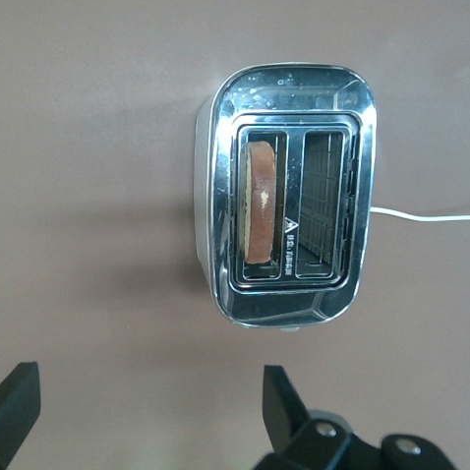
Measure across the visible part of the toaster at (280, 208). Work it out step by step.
Physical size ≈ 24.8 cm
Edge pixels: (274, 327), (289, 63)
Size in pixels = √((289 - 274)² + (327 - 63)²) = 264 px
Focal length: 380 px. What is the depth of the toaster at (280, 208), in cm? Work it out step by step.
Distance from the camera = focal length · physical size / size in pixels = 380 · 24.8 / 264 = 35.7 cm
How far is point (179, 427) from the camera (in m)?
0.61
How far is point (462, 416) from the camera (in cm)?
63.4
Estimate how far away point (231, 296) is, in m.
0.37
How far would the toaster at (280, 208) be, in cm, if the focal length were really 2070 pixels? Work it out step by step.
Distance from the camera = focal length · physical size / size in pixels = 2070 · 24.8 / 264 = 194.5 cm
